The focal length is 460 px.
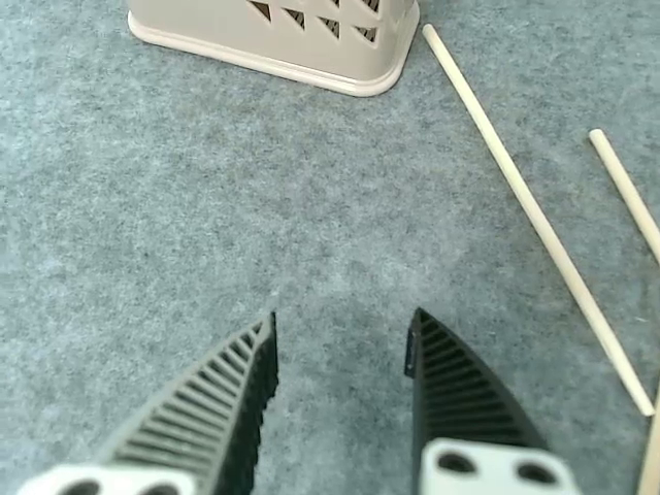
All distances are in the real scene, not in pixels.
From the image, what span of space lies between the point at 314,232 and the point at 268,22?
99 mm

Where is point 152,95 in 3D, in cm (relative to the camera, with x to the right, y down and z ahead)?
(-8.7, -7.6, 23.3)

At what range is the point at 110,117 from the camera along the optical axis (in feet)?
0.749

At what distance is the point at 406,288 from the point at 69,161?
0.546 ft

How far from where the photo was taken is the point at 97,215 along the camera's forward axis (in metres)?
0.209

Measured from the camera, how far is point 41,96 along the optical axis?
0.234 m

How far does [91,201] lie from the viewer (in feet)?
0.693

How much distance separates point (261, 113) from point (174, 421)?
0.170 m

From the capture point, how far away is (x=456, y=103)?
8.91 inches

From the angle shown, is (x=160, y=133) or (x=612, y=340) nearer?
(x=612, y=340)

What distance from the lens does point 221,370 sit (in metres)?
0.102

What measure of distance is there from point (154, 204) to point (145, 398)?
84 millimetres

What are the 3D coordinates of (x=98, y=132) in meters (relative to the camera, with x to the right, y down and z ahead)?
(-0.110, -0.056, 0.225)

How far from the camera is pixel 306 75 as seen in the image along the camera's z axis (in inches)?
9.06

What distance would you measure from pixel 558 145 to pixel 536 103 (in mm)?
25

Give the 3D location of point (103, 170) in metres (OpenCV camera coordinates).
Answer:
(-0.104, -0.036, 0.217)

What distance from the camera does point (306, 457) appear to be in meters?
0.169

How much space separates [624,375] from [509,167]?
96 millimetres

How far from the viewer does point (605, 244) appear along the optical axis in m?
0.196
